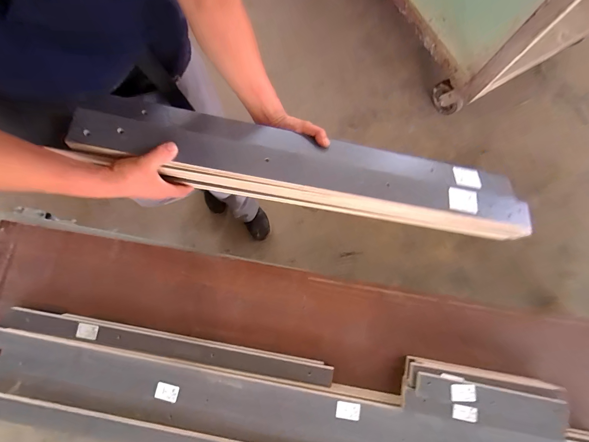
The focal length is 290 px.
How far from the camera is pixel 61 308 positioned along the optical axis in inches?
32.72

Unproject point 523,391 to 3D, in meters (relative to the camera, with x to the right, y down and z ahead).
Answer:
(0.602, 0.450, 0.752)

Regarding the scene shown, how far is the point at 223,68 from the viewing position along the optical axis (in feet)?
1.546

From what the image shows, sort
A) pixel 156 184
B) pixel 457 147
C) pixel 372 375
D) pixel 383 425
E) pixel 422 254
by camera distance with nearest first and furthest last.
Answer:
pixel 156 184
pixel 383 425
pixel 372 375
pixel 422 254
pixel 457 147

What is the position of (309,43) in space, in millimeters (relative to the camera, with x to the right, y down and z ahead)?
(81, -954, 1533)

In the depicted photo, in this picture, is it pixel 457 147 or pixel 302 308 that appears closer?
pixel 302 308

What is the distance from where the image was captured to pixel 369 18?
1.512 meters

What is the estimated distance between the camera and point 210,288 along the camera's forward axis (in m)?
0.894

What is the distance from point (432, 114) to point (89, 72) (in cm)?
144.6

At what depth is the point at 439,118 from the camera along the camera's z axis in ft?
4.742

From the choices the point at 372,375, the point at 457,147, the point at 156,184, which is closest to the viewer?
the point at 156,184

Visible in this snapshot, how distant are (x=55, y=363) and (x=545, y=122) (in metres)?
2.173

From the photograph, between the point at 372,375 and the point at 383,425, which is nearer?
the point at 383,425

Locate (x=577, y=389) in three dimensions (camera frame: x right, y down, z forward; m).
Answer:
(0.771, 0.461, 0.779)

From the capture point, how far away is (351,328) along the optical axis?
2.870 feet

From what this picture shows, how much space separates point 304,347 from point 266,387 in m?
0.149

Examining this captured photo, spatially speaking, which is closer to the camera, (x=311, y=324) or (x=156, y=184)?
(x=156, y=184)

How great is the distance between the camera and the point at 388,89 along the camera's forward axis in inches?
56.11

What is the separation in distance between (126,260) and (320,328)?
63.1cm

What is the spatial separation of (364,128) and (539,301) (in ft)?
3.327

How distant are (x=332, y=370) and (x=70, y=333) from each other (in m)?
0.754

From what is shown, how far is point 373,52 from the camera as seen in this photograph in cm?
148.5

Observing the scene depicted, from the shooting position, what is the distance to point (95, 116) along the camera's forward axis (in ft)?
1.406
